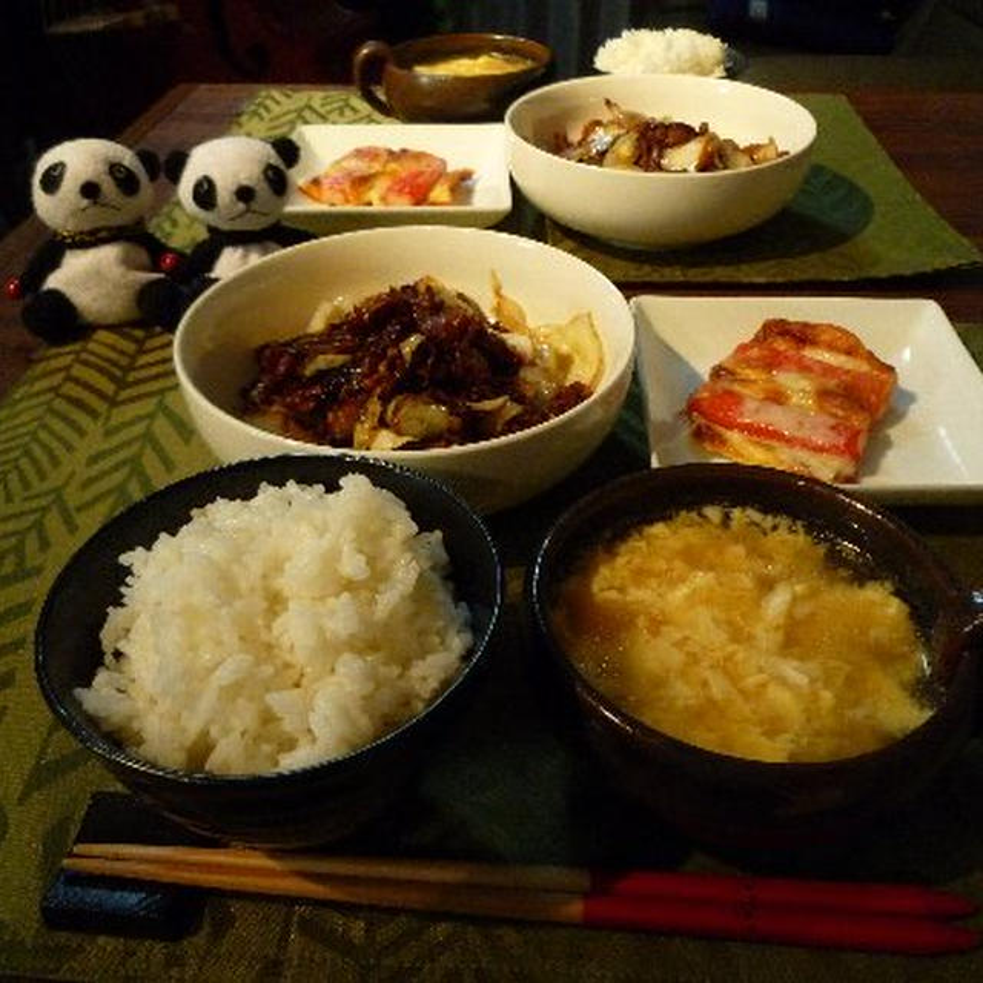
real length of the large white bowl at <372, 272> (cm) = 16.5
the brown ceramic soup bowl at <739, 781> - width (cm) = 12.4
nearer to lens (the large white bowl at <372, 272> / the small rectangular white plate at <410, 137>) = large white bowl
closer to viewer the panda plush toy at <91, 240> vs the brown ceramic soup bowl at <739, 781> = brown ceramic soup bowl
